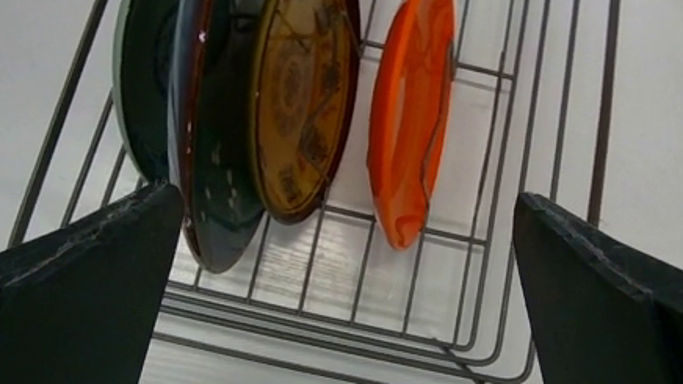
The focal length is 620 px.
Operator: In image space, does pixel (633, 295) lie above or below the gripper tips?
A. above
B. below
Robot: B. below
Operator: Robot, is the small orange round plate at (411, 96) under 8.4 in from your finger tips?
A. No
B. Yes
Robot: B. Yes
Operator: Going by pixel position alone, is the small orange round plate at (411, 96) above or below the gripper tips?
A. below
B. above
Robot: B. above
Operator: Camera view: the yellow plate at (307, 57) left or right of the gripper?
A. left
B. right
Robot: A. left
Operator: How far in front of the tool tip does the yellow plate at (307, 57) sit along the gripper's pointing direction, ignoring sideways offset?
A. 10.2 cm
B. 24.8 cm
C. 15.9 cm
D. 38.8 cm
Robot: C. 15.9 cm
